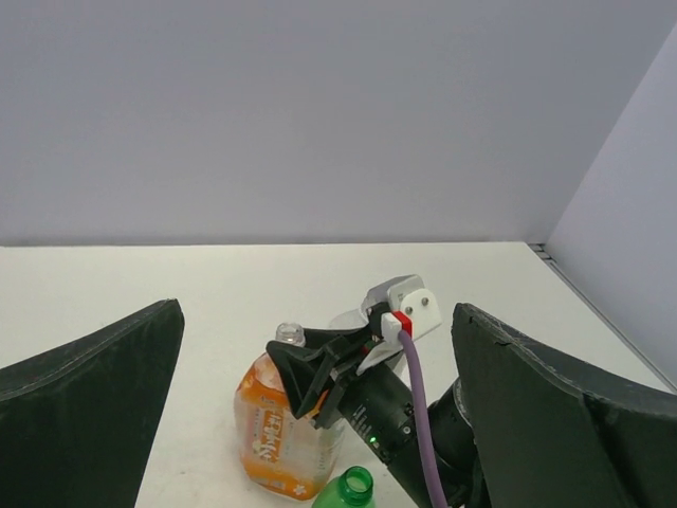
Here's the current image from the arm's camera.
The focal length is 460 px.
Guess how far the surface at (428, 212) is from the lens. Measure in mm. 970 mm
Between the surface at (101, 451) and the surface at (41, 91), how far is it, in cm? 68.1 cm
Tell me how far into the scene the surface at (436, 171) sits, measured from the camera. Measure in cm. 91.1 cm
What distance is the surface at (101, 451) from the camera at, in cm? 9.6 cm
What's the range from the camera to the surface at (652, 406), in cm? 6.8 cm
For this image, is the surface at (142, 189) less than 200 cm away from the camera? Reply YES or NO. YES
